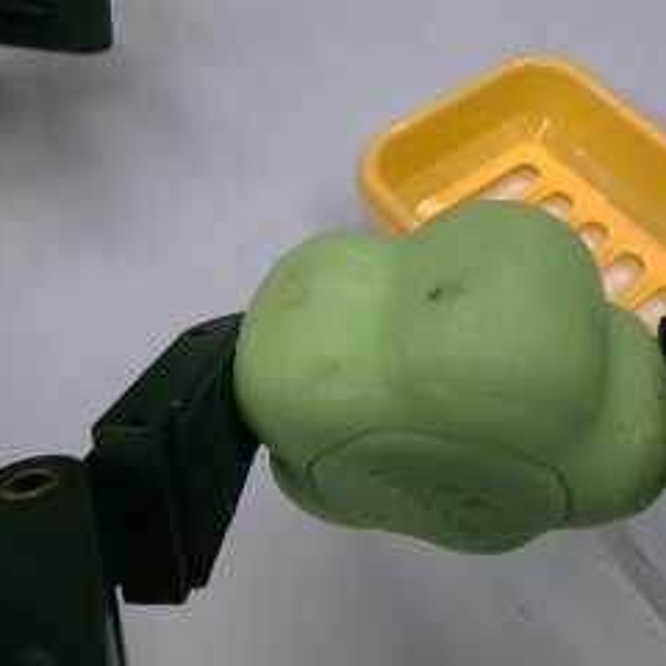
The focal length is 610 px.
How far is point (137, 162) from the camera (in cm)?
25.0
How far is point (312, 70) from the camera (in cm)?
27.2
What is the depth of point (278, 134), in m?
0.254
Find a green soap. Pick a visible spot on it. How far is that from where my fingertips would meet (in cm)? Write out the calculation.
Where the fingertips would meet: pixel (449, 367), depth ≈ 11.2 cm
Green soap: pixel (459, 376), depth ≈ 6.6 cm
Ahead = object depth - fingertip depth = 6.6 - 11.2 = -4.6 cm
Right of the fingertips ≈ -0.2 cm
Down from the fingertips ≈ -0.2 cm
Straight-line distance = √(ahead² + right² + down²) = √((-4.6)² + (-0.2)² + (-0.2)²) = 4.6 cm
